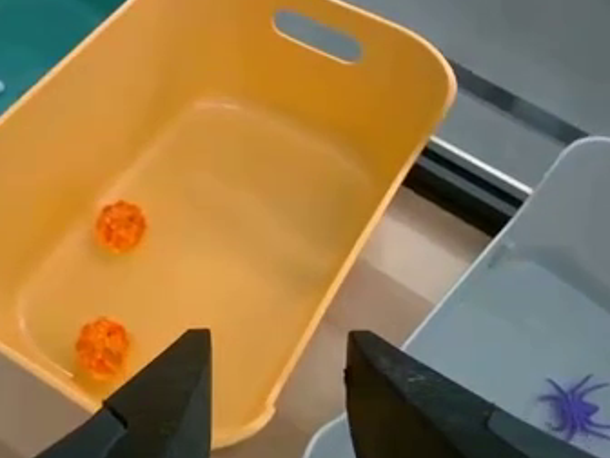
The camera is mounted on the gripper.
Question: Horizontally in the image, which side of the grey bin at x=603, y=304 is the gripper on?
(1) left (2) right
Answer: (1)

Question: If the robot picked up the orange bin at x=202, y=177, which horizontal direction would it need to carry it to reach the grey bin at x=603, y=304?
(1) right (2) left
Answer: (1)

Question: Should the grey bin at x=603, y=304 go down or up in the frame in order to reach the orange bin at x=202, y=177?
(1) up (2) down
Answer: (1)

